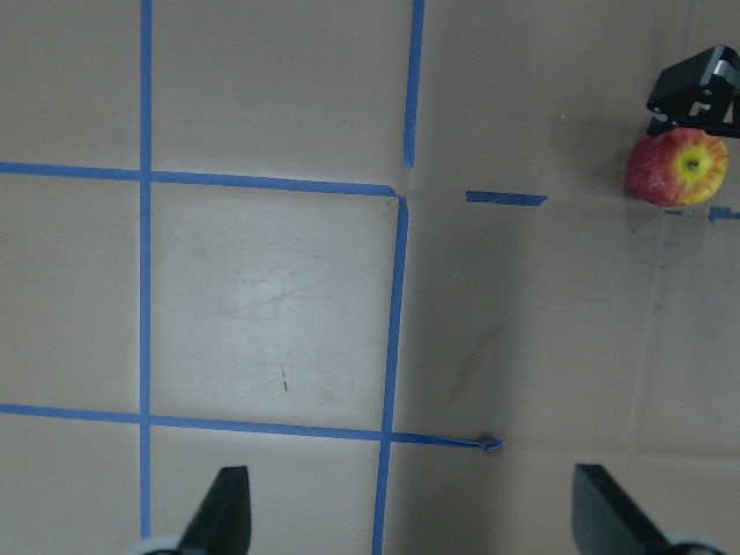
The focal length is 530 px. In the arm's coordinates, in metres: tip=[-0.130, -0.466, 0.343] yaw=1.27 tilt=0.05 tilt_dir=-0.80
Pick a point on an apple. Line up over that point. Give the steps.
Apple: pixel (676, 168)
Spot straight below the gripper: (396, 284)
Offset right in the image ≈ 0.220 m
Offset up in the image ≈ 0.103 m
Image right, in the arm's axes = (cos(yaw), sin(yaw)) = (cos(1.27), sin(1.27)) = (0.296, 0.955)
Image up, in the arm's axes = (-sin(yaw), cos(yaw)) = (-0.955, 0.296)
Move = offset right * image right + offset up * image up = 0.220 * (0.296, 0.955) + 0.103 * (-0.955, 0.296) = (-0.033, 0.241) m
New position = tip + move = (-0.130, -0.466) + (-0.033, 0.241) = (-0.163, -0.225) m
Distance to move = sqrt((-0.033)^2 + 0.241^2) = 0.243 m
Already lined up (within 0.02 m)? 0.243 >= 0.02, so no
